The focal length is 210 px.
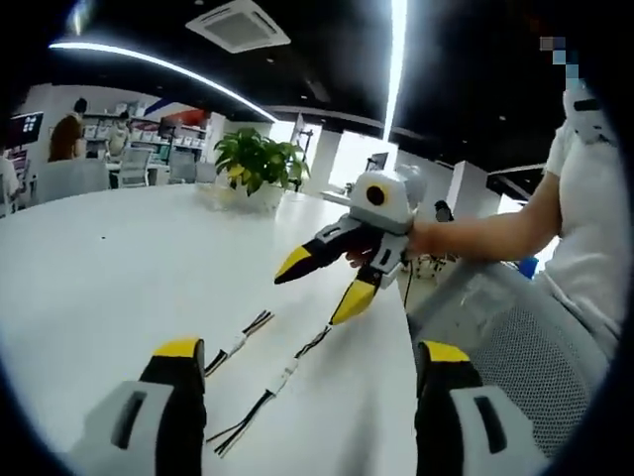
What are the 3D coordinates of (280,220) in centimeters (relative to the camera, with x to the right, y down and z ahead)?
(-12.0, -9.7, 74.9)

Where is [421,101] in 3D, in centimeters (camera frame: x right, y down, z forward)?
(190.2, -257.6, 267.1)

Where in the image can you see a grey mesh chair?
(515, 337)

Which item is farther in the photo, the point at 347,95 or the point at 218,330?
the point at 347,95

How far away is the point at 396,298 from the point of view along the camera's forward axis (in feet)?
1.274

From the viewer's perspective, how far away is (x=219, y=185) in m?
0.724

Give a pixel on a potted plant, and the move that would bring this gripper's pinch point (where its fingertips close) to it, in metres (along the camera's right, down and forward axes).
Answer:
(256, 164), offset (-0.202, -0.345, 0.556)

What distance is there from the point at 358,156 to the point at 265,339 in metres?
5.941

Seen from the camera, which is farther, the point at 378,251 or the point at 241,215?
the point at 241,215

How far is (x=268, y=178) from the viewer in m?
0.741

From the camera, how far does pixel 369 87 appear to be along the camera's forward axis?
114.72 inches

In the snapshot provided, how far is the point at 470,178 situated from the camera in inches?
155.92

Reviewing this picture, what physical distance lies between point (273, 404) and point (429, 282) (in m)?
3.628

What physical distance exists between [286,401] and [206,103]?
6.930 metres

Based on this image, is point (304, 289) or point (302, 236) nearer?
point (304, 289)

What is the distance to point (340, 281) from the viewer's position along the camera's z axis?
1.327 feet

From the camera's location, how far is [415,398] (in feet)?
0.539

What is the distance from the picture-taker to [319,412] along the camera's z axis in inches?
5.56

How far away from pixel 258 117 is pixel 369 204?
23.181 ft

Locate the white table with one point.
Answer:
(119, 258)
